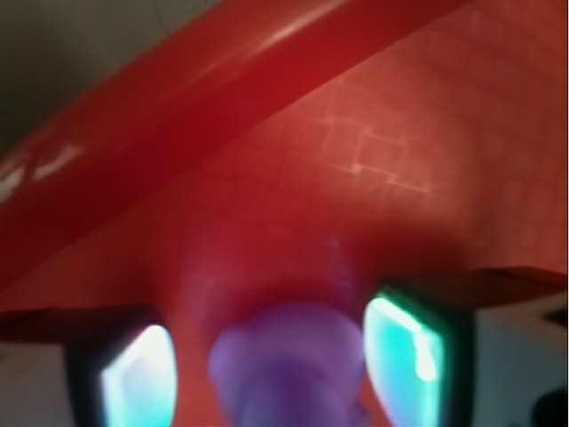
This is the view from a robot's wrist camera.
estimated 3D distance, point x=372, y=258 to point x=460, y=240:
1.9 cm
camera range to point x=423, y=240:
5.9 cm
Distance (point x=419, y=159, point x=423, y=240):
1.6 cm
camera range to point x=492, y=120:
5.6 cm
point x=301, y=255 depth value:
5.9 cm
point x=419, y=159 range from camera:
5.6 cm
